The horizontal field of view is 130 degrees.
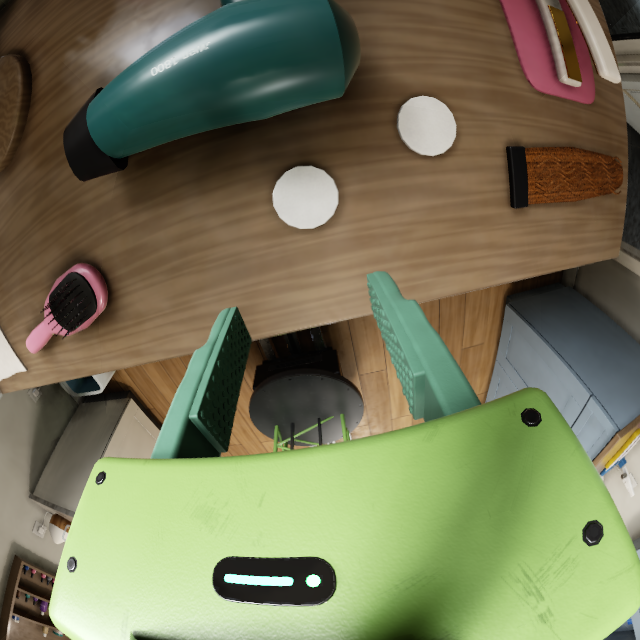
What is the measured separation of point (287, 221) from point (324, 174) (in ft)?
0.156

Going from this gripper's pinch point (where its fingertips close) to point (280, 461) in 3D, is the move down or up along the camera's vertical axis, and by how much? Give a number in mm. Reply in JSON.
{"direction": "down", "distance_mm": 35}

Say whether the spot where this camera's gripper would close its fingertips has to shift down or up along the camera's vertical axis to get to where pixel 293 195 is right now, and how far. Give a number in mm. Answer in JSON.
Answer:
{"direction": "up", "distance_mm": 87}

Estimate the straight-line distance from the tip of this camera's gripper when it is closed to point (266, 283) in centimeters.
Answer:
11.1

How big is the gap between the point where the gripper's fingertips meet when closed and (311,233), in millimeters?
100

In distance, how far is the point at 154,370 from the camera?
4.315 feet

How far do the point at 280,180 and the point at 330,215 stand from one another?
0.048 meters

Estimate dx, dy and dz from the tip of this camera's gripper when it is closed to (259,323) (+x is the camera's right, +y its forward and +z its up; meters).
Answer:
(-0.051, 0.123, -0.013)

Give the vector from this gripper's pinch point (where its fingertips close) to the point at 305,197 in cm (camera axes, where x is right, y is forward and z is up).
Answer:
(-0.4, 5.7, 8.5)

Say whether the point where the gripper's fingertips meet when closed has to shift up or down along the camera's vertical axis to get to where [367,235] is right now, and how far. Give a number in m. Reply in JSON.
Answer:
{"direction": "up", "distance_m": 0.062}

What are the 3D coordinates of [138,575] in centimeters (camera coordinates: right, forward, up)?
(-3.2, 2.7, -4.5)

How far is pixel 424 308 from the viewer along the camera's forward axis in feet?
3.906

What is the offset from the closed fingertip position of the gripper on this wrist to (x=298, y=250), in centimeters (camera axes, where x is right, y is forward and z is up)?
(-1.1, 8.6, 4.9)

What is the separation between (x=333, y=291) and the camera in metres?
0.254

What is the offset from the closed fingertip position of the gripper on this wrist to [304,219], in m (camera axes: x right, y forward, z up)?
(-0.005, 0.067, 0.070)

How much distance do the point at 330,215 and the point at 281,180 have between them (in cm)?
4.8

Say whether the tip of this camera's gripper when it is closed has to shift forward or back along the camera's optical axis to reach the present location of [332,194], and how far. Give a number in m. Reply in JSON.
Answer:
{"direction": "forward", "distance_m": 0.057}

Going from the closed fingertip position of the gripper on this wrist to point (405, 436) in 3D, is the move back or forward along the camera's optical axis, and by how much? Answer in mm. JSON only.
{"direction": "back", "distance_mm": 101}

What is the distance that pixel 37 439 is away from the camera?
3.066 feet

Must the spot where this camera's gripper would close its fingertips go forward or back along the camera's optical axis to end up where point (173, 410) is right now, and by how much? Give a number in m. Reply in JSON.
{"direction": "back", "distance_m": 0.065}
